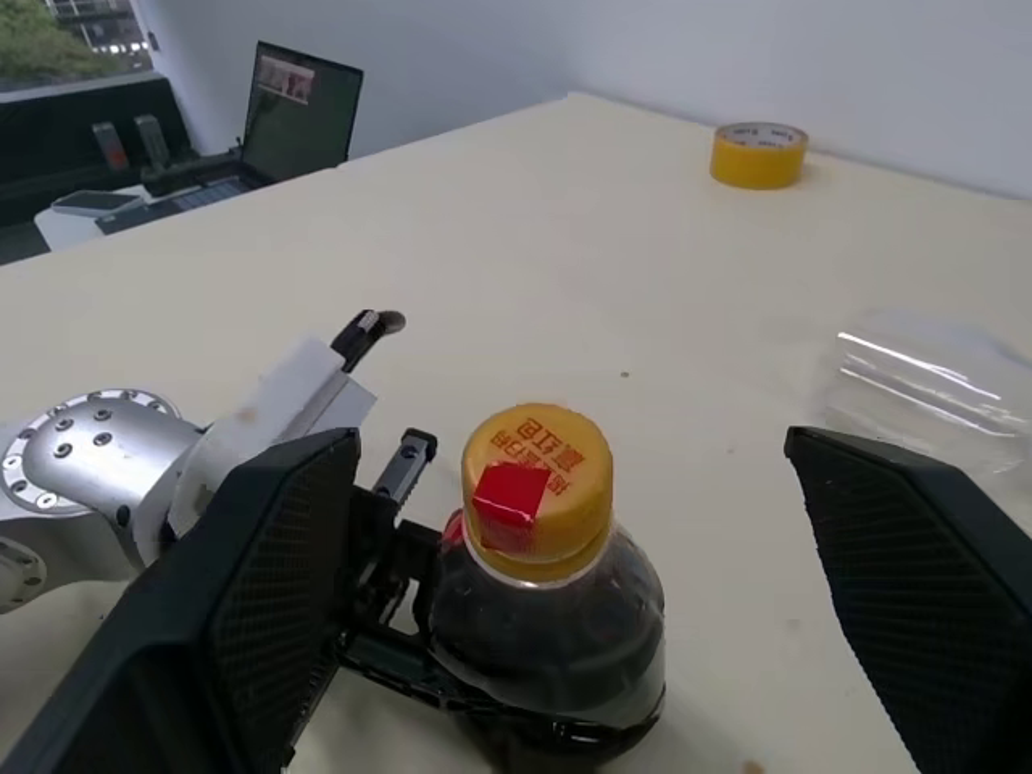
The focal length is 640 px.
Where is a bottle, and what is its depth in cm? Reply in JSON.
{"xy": [545, 608], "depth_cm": 14.1}
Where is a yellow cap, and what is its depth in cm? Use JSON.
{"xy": [539, 458], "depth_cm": 12.7}
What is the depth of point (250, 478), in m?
0.076
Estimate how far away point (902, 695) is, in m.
0.075
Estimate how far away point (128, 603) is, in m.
0.059
